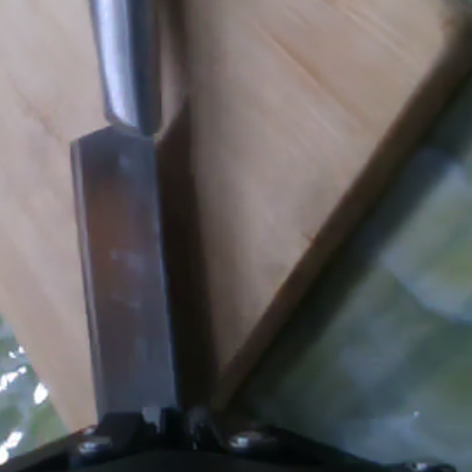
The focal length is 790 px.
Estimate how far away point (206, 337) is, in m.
0.28
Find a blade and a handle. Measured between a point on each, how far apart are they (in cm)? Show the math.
Blade: pixel (114, 155), depth ≈ 24.2 cm
Handle: pixel (134, 72), depth ≈ 23.5 cm
Difference in the image plane ≈ 2.5 cm
Depth difference = 24.2 - 23.5 = 0.7 cm
Total distance = √(difference in the image plane² + depth difference²) = √(2.5² + 0.7²) = 2.6 cm
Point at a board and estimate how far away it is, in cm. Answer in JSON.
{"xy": [320, 42], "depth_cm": 23.5}
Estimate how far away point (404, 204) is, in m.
0.24
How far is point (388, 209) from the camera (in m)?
0.24
